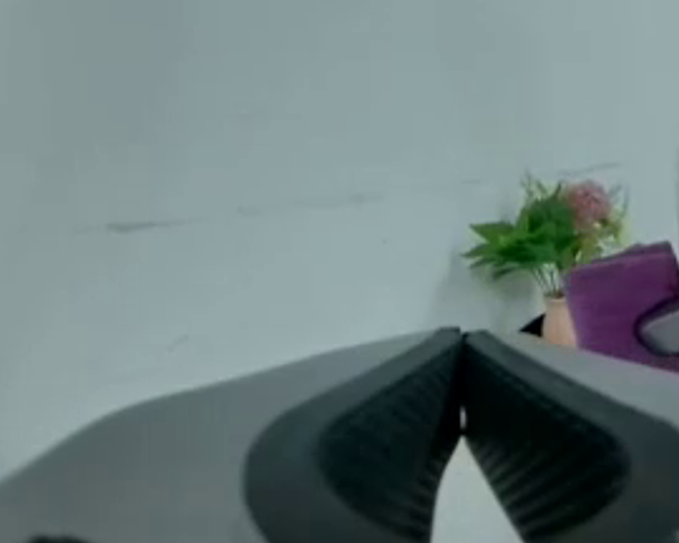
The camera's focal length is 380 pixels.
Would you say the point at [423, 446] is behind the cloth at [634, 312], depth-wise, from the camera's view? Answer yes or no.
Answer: no
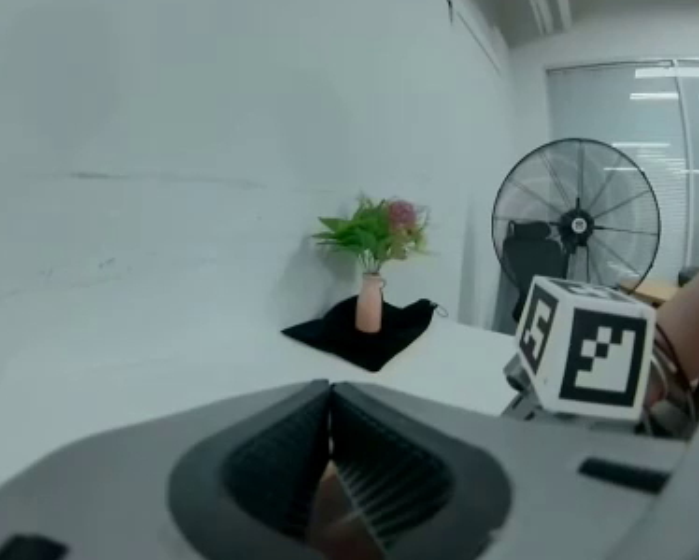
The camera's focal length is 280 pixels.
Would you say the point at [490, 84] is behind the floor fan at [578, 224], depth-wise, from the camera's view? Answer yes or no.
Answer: yes
